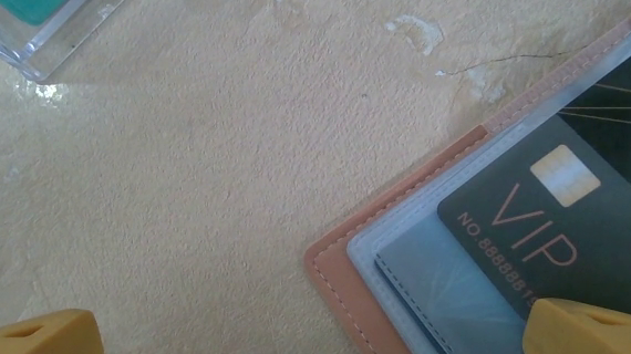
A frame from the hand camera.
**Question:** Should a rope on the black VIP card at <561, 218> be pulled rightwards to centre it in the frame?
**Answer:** no

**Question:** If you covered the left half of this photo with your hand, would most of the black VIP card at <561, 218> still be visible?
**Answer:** yes

